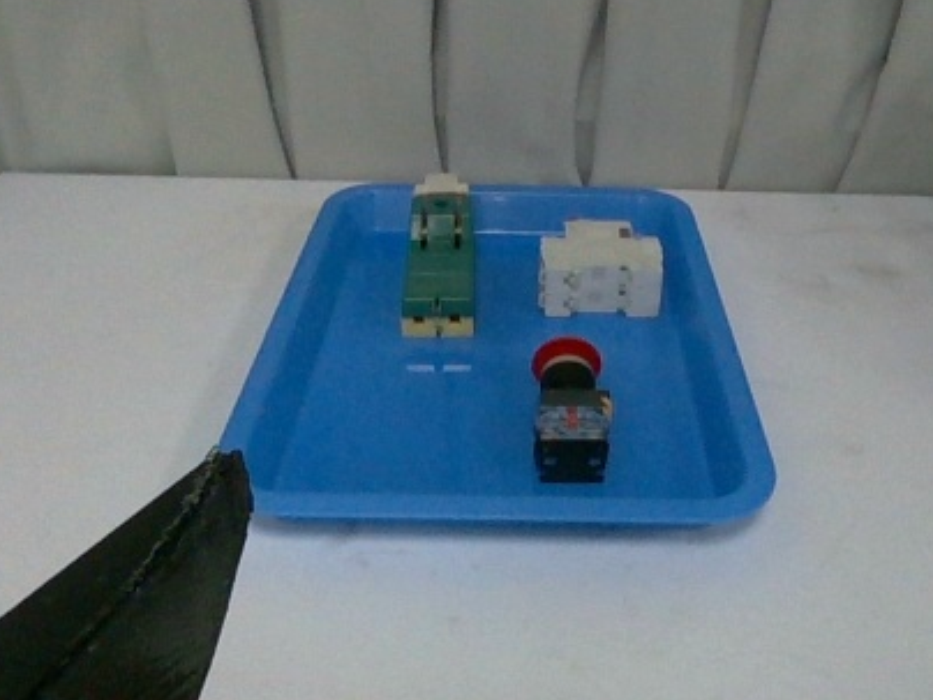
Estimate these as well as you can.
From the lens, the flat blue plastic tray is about 51.1 cm away.
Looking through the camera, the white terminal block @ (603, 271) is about 57.5 cm away.
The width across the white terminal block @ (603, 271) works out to 7.5 cm.
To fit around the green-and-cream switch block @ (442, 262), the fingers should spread 4.2 cm.
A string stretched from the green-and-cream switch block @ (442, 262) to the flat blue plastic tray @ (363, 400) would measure 11.3 cm.
